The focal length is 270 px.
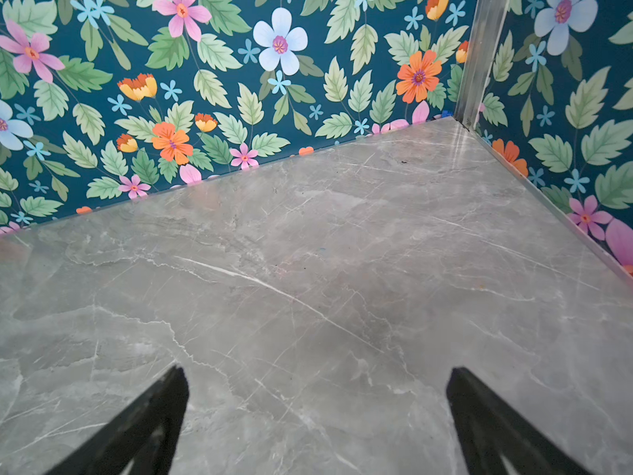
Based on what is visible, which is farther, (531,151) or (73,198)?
(73,198)

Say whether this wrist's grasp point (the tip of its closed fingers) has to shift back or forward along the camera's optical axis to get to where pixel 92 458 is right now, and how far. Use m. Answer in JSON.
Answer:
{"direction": "back", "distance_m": 0.034}

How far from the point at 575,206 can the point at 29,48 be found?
84.1 cm

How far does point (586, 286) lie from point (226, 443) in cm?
40.8

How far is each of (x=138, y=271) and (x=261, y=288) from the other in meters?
0.22

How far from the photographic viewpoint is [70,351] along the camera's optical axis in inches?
14.16

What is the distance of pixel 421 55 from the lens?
0.48 metres

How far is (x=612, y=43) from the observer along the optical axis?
299 millimetres

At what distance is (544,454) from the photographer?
2.47 inches

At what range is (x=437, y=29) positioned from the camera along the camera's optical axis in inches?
17.88

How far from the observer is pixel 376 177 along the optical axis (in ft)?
1.51

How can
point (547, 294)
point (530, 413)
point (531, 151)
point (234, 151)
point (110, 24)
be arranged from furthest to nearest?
point (234, 151)
point (531, 151)
point (110, 24)
point (547, 294)
point (530, 413)

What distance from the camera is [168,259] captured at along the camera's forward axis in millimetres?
429

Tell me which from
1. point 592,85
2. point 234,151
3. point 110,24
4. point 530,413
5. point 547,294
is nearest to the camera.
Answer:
point 530,413

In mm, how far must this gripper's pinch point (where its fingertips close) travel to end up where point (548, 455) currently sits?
64

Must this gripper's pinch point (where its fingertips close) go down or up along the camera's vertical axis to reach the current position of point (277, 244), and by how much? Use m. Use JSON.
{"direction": "up", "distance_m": 0.039}

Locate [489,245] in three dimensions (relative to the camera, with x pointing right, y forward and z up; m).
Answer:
(0.223, 0.344, -0.009)

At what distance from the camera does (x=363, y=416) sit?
258 millimetres

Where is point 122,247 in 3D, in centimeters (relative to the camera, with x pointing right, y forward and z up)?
(-34.2, 46.9, -1.5)

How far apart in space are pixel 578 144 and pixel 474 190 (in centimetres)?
14.2

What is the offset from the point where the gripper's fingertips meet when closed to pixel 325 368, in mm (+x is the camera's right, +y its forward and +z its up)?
(11, 194, -83)

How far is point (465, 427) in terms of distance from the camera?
8.3 centimetres

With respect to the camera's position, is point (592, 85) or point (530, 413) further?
point (592, 85)

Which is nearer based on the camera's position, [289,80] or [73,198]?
[289,80]

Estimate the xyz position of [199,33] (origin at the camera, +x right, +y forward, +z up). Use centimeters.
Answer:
(-18.5, 40.9, 30.1)

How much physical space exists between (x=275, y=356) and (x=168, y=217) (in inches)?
13.43

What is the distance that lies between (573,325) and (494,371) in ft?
0.32
